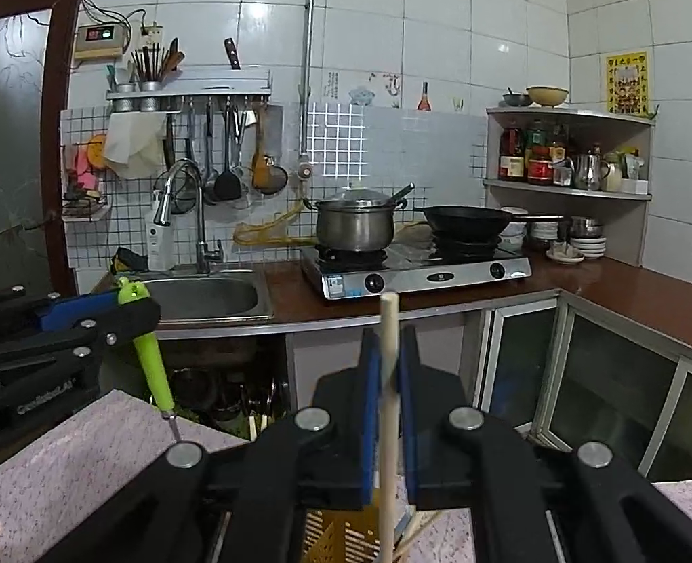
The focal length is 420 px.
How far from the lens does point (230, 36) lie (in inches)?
51.25

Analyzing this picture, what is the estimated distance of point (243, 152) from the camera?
1404 millimetres

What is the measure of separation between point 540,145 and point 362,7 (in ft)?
3.106

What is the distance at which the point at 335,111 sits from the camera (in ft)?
4.881

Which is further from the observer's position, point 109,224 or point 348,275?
point 109,224

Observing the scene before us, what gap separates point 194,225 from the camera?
147.0cm

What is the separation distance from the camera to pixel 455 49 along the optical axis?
5.063 ft

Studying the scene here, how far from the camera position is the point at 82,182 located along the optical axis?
1193 millimetres

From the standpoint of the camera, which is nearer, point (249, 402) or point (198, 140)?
point (198, 140)

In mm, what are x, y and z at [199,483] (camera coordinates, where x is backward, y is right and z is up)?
(-68, -28, -38)

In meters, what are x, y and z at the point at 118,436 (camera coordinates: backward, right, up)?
(-0.577, -0.371, -0.261)

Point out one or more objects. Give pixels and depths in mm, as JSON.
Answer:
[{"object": "pale chopstick", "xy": [388, 435], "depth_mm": 113}]

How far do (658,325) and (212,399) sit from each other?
1.412m

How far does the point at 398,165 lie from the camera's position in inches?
63.93

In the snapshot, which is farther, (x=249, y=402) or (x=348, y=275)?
(x=249, y=402)

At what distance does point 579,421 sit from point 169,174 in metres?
1.600

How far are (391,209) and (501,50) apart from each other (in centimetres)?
106.0

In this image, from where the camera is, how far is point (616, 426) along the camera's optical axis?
1.117m
